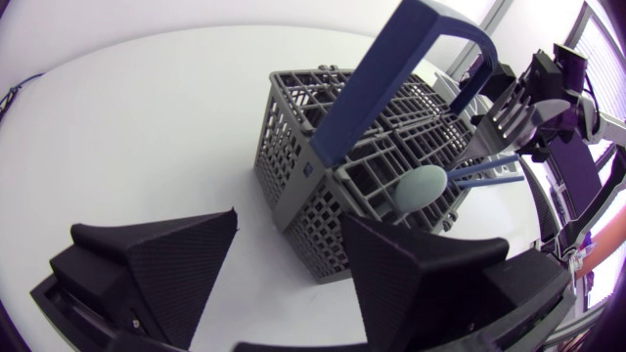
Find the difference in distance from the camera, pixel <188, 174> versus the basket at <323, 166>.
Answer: 102 millimeters
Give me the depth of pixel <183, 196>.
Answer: 194 millimeters
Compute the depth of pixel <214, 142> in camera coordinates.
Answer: 241 millimeters
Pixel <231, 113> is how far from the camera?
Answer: 275 millimeters
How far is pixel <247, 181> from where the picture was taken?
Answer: 227 millimeters
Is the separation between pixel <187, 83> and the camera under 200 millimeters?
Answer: no
